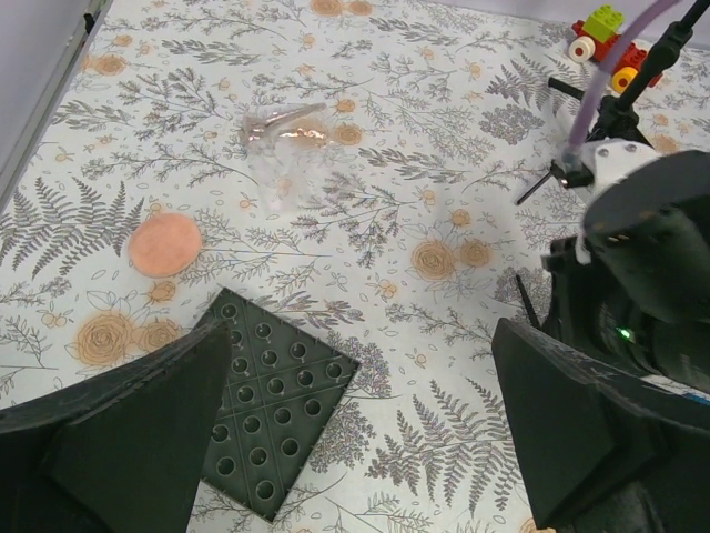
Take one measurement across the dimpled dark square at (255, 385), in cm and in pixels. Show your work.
Physical size ≈ 12.6 cm
Opposite edges: (203, 480), (290, 324)
Apparent size = √((290 - 203)² + (480 - 324)²) = 179 px
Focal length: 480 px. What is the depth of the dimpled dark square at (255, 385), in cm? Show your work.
Depth = focal length × physical size / apparent size = 480 × 12.6 / 179 = 33.8 cm
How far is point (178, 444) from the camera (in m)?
0.109
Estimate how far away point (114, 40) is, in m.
0.511
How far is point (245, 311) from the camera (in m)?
0.382
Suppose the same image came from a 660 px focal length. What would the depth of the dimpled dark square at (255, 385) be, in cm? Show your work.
Depth = focal length × physical size / apparent size = 660 × 12.6 / 179 = 46.5 cm
